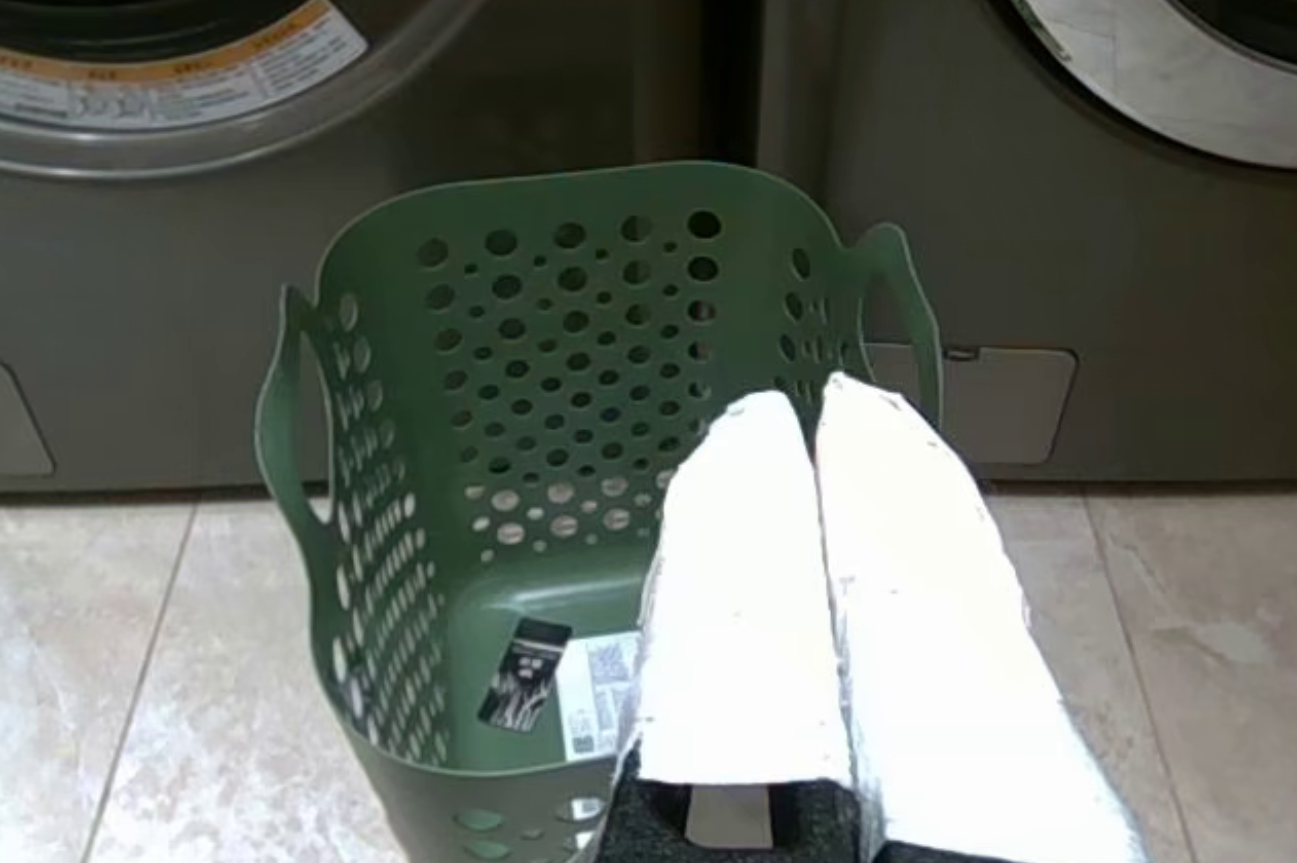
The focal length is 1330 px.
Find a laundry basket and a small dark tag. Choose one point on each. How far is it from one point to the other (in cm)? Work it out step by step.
Laundry basket: at (553, 311), depth ≈ 80.5 cm
Small dark tag: at (525, 670), depth ≈ 89.4 cm
Difference in the image plane ≈ 23.3 cm
Depth difference = 89.4 − 80.5 = 8.9 cm
Distance = √(difference in the image plane² + depth difference²) = √(23.3² + 8.9²) = 24.9 cm
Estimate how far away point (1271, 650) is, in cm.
91.6
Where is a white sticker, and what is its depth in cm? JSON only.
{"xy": [214, 85], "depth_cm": 74.4}
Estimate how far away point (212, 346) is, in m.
0.885
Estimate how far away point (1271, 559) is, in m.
0.972
